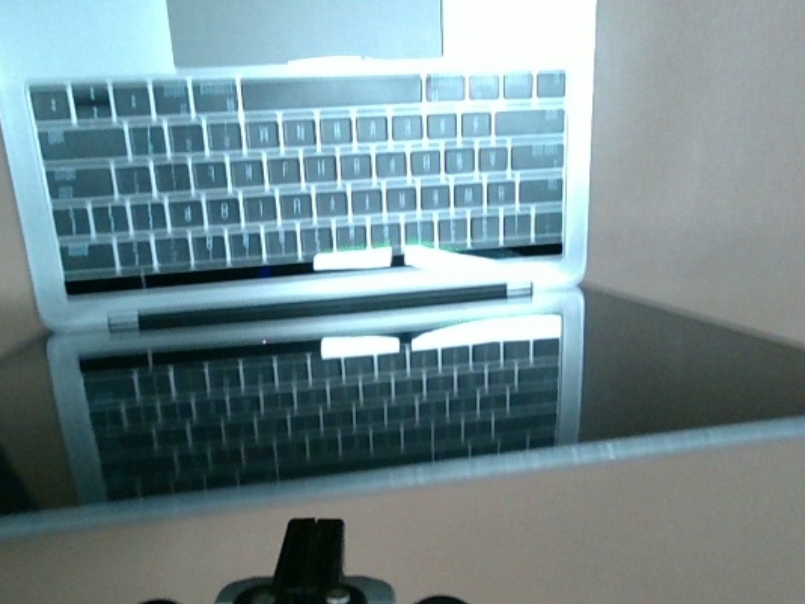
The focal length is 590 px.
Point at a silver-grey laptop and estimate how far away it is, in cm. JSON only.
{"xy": [219, 127], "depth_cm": 29.0}
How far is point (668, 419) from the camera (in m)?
0.220
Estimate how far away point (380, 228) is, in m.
0.317
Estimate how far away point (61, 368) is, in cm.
27.8
